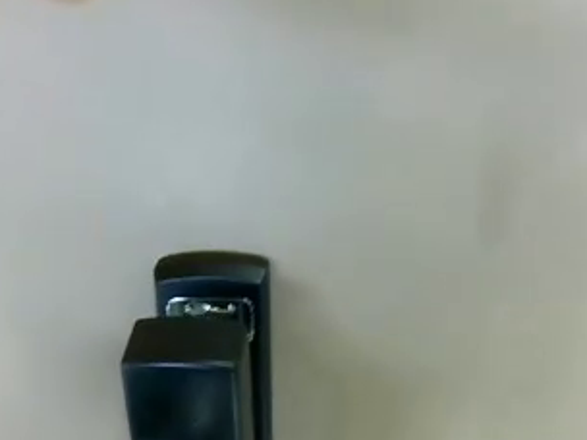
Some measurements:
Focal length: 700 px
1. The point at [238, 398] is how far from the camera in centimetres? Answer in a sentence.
The depth is 15.3 cm.
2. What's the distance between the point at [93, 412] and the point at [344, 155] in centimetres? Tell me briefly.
Looks like 11.2 cm.
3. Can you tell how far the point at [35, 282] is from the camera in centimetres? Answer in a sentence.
It's about 20.4 cm away.
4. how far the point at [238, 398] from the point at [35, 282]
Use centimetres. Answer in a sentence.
It comes to 8.6 cm.
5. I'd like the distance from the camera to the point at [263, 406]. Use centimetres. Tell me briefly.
About 19.8 cm from the camera.
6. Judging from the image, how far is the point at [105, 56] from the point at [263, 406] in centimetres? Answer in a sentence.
It's about 10.9 cm.
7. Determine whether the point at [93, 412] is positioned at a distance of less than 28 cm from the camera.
Yes.
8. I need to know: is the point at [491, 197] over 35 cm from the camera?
No.
